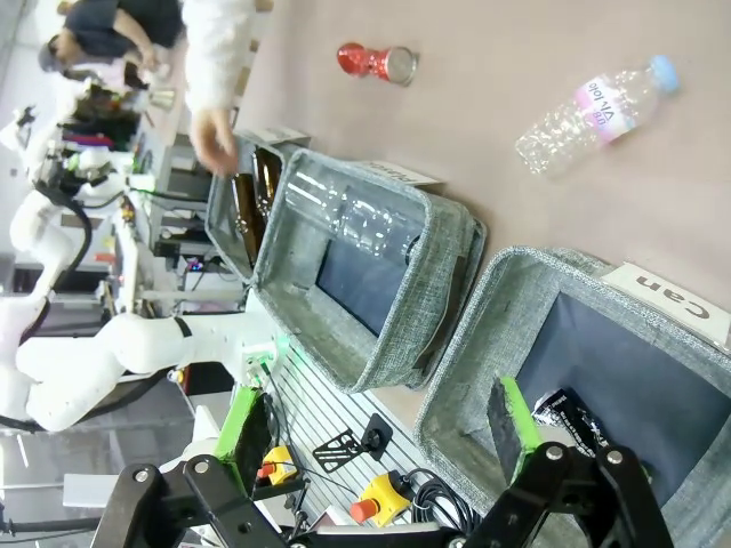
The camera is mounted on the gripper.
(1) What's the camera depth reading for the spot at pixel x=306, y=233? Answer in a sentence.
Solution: The z-distance from the camera to the spot at pixel x=306, y=233 is 24.2in.
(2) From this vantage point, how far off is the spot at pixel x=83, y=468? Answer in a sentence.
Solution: The distance between the lens and the spot at pixel x=83, y=468 is 100.7in.
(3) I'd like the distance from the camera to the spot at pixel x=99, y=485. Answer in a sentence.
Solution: Judging by eye, the spot at pixel x=99, y=485 is 39.6in from the camera.
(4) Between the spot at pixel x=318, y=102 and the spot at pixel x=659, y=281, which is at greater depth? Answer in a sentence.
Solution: Out of the spot at pixel x=318, y=102 and the spot at pixel x=659, y=281, the one further from the camera is the spot at pixel x=318, y=102.
